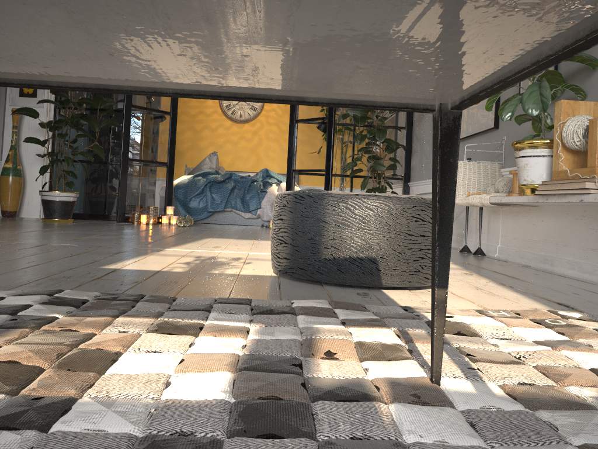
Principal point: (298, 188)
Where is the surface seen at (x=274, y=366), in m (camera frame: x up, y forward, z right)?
(-0.29, 0.84, -0.04)

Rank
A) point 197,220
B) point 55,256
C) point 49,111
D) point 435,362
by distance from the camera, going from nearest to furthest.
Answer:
1. point 435,362
2. point 55,256
3. point 49,111
4. point 197,220

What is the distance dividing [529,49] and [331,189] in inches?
209

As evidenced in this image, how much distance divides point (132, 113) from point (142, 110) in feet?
0.43

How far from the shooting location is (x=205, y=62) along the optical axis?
63cm

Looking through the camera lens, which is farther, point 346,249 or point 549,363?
point 346,249

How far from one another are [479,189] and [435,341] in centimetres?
283

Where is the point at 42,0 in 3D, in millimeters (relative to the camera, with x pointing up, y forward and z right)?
(166, 454, -225)

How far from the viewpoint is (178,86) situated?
2.54ft

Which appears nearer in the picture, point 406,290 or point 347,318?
point 347,318

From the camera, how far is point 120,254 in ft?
8.34

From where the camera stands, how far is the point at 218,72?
679mm

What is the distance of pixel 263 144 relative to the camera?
8449 millimetres

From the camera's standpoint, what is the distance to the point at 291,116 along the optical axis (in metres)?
5.81

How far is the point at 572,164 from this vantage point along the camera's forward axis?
2.34 m

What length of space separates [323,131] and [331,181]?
21.5 inches

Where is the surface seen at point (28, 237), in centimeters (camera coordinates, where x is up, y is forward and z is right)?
(-30, 317, -166)

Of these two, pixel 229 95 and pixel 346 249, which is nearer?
pixel 229 95

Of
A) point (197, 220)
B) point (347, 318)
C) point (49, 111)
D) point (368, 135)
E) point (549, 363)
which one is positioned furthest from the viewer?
point (197, 220)

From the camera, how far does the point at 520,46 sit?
511 millimetres

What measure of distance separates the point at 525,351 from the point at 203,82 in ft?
2.70

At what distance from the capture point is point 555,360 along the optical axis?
972 millimetres

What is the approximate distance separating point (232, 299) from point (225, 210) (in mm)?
4813
